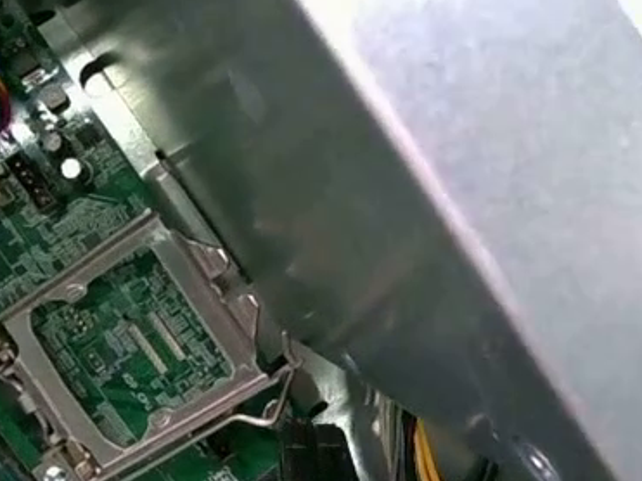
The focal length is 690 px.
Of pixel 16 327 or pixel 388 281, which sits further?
pixel 16 327

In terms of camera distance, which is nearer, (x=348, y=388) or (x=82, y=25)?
(x=82, y=25)

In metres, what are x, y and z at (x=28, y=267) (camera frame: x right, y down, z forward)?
(-0.074, 0.007, 0.169)

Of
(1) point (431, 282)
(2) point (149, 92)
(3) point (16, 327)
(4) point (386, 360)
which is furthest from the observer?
(3) point (16, 327)

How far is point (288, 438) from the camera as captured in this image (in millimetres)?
148

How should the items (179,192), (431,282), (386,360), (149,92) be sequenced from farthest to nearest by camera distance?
1. (179,192)
2. (149,92)
3. (386,360)
4. (431,282)

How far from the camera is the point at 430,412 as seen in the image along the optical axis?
86 millimetres

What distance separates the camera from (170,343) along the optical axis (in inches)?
6.98

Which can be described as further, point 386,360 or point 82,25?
point 82,25

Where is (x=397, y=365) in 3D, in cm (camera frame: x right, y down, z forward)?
(0.9, 1.6, 8.6)

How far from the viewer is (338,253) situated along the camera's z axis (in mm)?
77

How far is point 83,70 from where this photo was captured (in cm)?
18.3

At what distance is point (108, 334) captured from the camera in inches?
6.84

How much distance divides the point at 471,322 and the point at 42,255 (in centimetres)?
14.5

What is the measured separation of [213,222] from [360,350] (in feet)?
0.292

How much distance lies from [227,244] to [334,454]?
0.220 feet

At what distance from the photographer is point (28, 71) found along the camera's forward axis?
170mm

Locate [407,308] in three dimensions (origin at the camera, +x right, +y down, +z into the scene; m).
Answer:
(0.008, 0.006, 0.065)

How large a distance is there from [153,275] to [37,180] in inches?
1.48

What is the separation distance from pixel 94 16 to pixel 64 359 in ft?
0.279

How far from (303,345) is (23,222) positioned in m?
0.081

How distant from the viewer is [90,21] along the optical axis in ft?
0.478

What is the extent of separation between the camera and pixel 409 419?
0.174 m
